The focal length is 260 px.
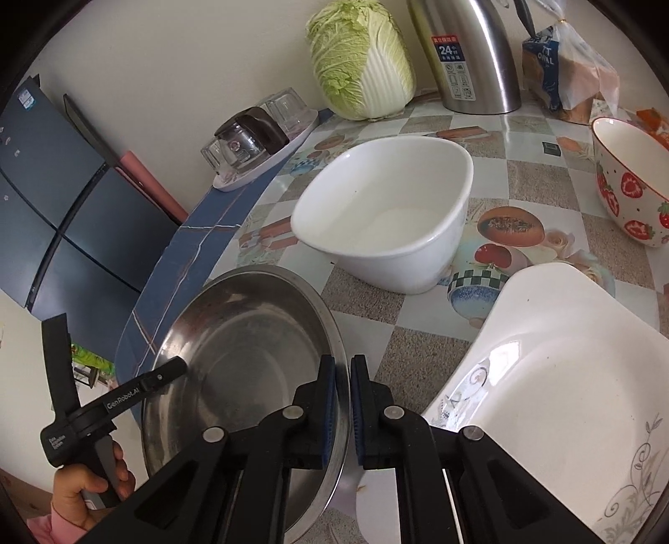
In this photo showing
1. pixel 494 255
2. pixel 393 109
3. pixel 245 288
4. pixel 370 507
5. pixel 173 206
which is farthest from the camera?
pixel 173 206

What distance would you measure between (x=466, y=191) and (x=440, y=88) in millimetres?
295

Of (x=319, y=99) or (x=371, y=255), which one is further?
(x=319, y=99)

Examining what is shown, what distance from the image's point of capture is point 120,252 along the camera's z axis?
92.3cm

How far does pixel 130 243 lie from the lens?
96.6 centimetres

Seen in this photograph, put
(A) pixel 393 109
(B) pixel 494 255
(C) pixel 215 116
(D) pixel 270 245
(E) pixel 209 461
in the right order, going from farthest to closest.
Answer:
(C) pixel 215 116 > (A) pixel 393 109 > (D) pixel 270 245 > (B) pixel 494 255 > (E) pixel 209 461

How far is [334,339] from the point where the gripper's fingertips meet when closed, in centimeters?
1.4

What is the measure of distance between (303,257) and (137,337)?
1.185 ft

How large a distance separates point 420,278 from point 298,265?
122 mm

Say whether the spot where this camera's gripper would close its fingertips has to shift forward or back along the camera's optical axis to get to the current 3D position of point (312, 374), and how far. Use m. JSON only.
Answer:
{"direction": "forward", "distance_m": 0.033}

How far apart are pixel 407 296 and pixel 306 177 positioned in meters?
0.232

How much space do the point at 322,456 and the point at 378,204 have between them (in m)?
0.193

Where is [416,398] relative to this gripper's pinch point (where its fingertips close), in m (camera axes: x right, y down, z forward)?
(0.043, 0.022, 0.002)

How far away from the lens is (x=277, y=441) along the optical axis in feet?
0.206

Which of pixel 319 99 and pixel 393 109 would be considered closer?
pixel 393 109

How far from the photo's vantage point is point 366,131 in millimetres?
316

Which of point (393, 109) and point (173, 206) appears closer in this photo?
point (393, 109)

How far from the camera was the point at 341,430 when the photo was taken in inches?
4.23

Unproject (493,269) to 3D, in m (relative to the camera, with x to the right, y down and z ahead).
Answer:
(0.101, -0.017, 0.146)

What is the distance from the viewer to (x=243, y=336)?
0.205 meters

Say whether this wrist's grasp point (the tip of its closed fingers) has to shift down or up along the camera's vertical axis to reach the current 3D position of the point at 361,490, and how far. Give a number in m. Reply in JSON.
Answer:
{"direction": "down", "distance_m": 0.049}

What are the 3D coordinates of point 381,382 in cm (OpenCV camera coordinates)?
(2.5, 5.2, 14.6)

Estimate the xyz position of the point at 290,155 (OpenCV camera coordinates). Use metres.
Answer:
(-0.082, -0.238, 0.387)

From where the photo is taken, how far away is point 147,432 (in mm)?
167

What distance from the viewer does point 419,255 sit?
0.374ft

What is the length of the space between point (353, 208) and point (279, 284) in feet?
0.277

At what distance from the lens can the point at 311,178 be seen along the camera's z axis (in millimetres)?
306
